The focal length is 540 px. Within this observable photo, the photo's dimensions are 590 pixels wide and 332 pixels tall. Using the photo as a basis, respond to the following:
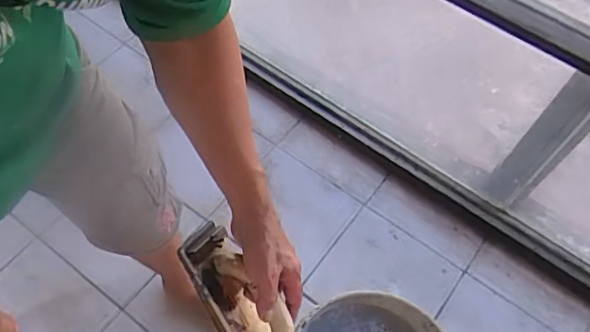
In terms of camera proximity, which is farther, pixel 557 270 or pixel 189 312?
pixel 557 270

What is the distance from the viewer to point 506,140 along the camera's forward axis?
2.495 meters

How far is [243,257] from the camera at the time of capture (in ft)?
2.116

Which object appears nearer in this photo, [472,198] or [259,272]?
[259,272]

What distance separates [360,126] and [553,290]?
2.269 feet

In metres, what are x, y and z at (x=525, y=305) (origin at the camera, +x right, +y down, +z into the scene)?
(0.596, 0.361, 1.416)

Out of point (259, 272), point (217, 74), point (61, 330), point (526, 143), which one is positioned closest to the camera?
point (217, 74)

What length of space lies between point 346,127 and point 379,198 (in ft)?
0.870

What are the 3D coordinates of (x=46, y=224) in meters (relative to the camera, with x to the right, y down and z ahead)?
(-0.645, 0.150, 1.353)

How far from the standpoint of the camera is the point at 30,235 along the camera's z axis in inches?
52.53

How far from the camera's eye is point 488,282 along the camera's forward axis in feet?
4.769

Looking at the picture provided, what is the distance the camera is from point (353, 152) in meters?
1.625

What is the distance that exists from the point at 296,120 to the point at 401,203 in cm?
40.8

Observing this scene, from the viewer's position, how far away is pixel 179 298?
128.0cm

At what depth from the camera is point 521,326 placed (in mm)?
1397

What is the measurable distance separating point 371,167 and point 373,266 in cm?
31.4

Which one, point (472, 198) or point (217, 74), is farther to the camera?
point (472, 198)

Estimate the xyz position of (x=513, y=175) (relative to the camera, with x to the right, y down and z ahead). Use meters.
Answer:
(0.556, 0.026, 1.402)

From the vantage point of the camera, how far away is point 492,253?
150.1 cm

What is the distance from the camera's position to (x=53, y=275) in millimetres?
1306

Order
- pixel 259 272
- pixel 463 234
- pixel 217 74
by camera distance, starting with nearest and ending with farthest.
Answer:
pixel 217 74, pixel 259 272, pixel 463 234

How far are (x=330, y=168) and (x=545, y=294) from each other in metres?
0.662

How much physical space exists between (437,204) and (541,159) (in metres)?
0.347
